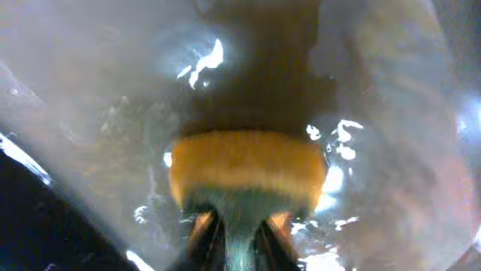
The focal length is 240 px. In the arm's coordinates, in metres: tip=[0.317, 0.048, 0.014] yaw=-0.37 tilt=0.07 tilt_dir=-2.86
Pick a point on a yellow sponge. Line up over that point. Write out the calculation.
Yellow sponge: at (248, 169)
Going straight down, the gripper lands at: (237, 224)
Error right in the picture ≈ 0.003 m
Error up in the picture ≈ 0.025 m
Picture right, in the arm's axes = (cos(yaw), sin(yaw)) = (cos(-0.37), sin(-0.37)) = (0.932, -0.362)
Picture up, in the arm's axes = (-sin(yaw), cos(yaw)) = (0.362, 0.932)
Move = error right × picture right + error up × picture up = 0.003 × (0.932, -0.362) + 0.025 × (0.362, 0.932) = (0.012, 0.022) m
New position = tip + move = (0.317, 0.048) + (0.012, 0.022) = (0.329, 0.070) m
Distance to move = √(0.012² + 0.022²) = 0.025 m
Lined up to begin with (within 0.02 m)? 0.025 ≥ 0.02, so no
